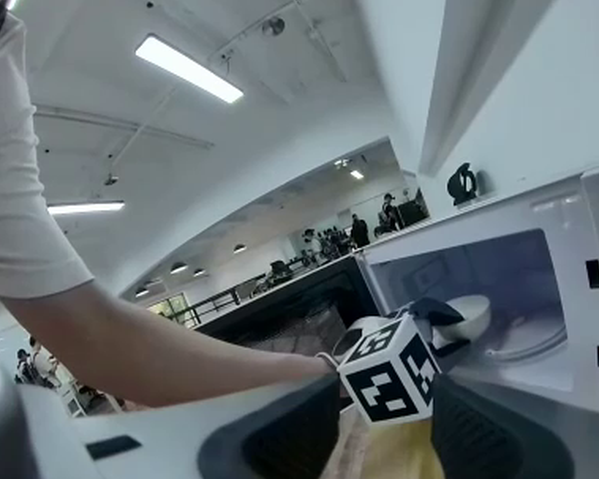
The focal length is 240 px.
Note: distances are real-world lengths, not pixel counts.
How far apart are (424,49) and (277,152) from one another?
123.45 inches

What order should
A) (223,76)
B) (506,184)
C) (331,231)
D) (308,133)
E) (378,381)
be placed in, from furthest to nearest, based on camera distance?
(331,231) > (308,133) > (223,76) > (506,184) > (378,381)

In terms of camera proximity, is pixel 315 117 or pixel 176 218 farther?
pixel 176 218

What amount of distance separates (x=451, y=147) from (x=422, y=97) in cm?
57.2

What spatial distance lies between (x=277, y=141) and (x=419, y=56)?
10.027ft

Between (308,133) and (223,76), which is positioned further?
(308,133)

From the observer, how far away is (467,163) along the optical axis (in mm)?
1024

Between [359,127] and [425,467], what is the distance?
358.1 centimetres

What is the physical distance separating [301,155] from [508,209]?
3634mm

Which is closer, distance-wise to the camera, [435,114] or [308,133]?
[435,114]

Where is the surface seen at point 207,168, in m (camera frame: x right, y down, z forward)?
(-1.616, -1.216, 4.244)

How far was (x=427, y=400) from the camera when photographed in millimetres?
146

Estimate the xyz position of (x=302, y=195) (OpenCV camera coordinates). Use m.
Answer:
(0.044, -0.851, 4.688)

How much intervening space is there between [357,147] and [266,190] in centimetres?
154.7

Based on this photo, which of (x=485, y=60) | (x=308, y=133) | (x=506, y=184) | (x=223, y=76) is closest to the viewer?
(x=485, y=60)

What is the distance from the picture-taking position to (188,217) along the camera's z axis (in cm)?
454.5

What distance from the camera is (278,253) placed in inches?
197.18

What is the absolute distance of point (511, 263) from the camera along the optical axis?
370mm

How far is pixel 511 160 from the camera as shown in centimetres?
66.5

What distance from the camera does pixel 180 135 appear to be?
11.737ft

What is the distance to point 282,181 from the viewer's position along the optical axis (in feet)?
12.240

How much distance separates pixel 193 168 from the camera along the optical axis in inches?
171.66

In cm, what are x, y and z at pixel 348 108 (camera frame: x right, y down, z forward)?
(60.3, -189.8, 320.2)
